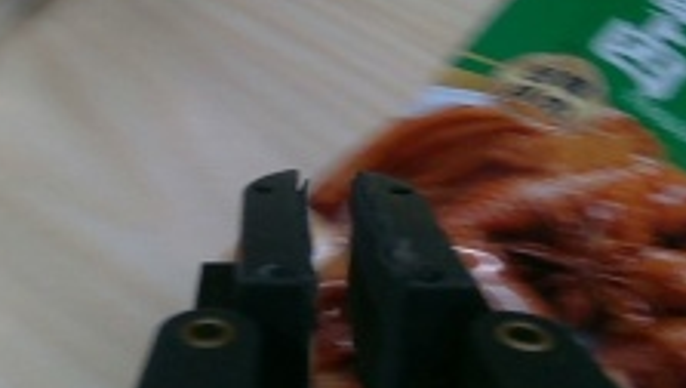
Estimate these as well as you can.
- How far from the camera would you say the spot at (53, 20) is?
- It's about 0.167 meters away.
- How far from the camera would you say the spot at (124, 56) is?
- It's about 0.165 meters away.
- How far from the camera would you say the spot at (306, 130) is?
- It's about 0.164 meters away.
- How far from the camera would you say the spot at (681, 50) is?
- It's about 0.182 meters away.
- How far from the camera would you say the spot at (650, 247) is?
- It's about 0.154 meters away.
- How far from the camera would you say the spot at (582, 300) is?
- It's about 0.146 meters away.
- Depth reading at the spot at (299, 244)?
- The spot at (299, 244) sits about 0.081 meters away.
